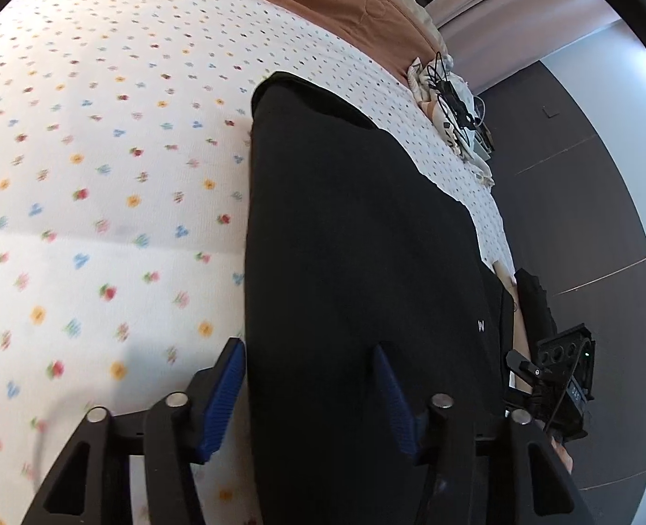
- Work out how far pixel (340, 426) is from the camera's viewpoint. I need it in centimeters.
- about 10.3 cm
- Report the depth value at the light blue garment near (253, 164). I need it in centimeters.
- This photo doesn't show any light blue garment.
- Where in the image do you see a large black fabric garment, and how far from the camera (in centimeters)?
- (354, 247), 14.3 cm
